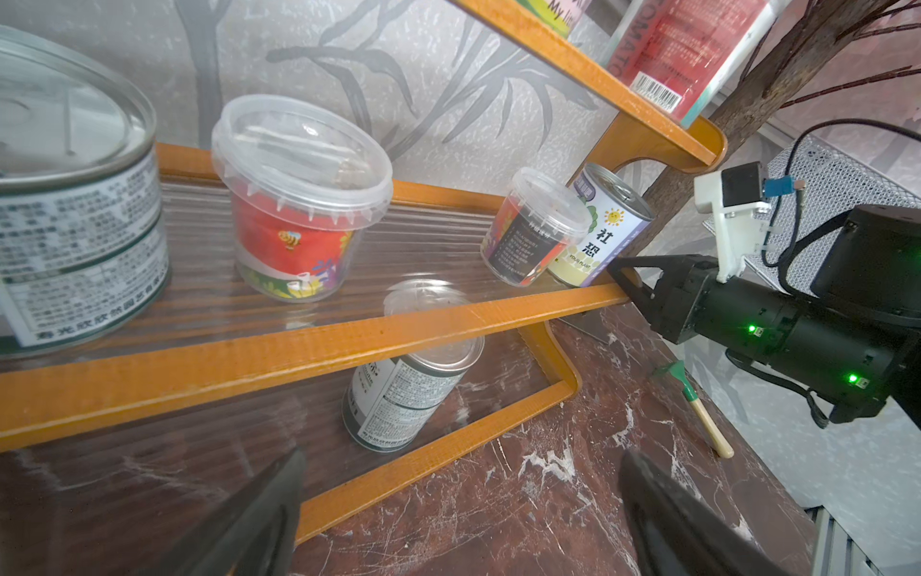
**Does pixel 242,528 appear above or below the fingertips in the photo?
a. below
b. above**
a.

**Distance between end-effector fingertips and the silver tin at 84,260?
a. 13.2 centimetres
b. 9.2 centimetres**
a.

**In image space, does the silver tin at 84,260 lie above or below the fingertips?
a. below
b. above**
b.

